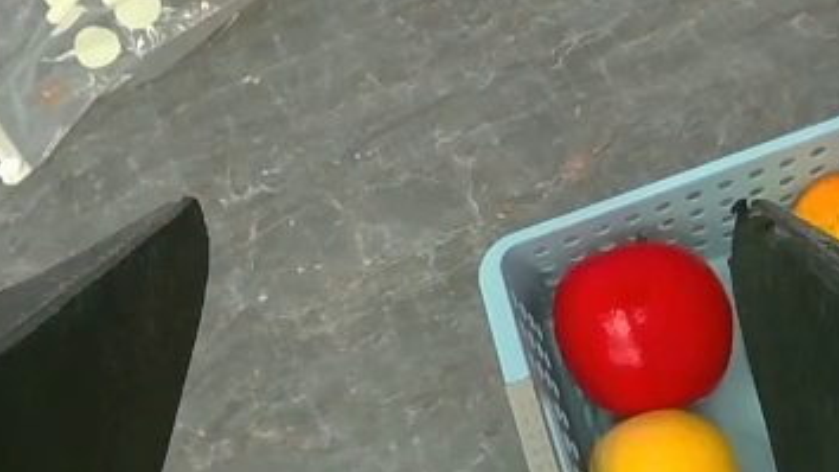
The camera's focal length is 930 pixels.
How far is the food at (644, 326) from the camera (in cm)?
39.1
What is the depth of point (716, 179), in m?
0.41
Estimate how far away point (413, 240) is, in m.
0.52
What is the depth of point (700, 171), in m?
0.41
